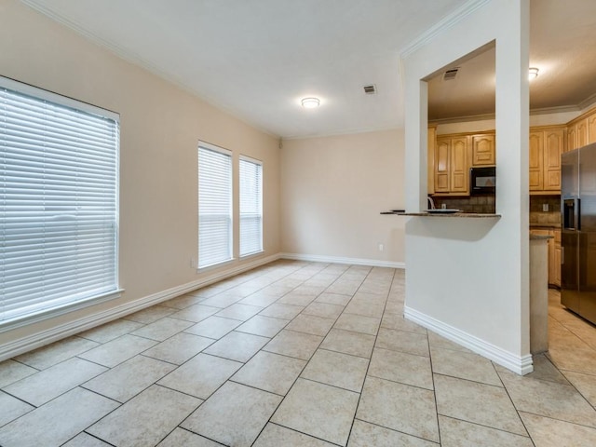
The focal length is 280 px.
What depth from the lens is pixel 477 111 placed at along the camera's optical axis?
4.59 m

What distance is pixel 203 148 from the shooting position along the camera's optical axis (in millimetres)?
4258

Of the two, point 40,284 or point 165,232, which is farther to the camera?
point 165,232

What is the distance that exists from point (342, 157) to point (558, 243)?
12.4 ft

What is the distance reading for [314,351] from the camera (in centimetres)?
229

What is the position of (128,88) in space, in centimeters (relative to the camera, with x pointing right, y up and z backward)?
(-184, 146, -305)

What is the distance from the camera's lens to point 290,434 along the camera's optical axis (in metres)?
1.45

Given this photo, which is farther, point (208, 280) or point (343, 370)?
point (208, 280)

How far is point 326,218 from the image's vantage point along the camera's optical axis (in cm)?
616

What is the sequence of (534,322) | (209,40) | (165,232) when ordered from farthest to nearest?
(165,232)
(209,40)
(534,322)

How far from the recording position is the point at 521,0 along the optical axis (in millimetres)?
1953

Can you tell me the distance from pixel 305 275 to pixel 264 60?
333 centimetres

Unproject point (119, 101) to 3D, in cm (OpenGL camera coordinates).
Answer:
(-188, 129, -296)

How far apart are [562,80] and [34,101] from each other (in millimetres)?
5722

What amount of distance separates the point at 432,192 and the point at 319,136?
2.63 metres

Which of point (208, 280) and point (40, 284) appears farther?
point (208, 280)

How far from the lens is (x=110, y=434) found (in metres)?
1.44

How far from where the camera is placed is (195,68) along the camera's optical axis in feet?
10.9

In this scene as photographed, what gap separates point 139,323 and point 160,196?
4.86 ft

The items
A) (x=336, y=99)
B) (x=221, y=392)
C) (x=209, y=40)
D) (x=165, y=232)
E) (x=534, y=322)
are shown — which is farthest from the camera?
(x=336, y=99)

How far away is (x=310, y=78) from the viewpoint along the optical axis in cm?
359

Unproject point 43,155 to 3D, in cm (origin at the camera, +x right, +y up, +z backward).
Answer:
(-217, 57, -240)

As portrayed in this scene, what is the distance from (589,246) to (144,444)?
3861mm
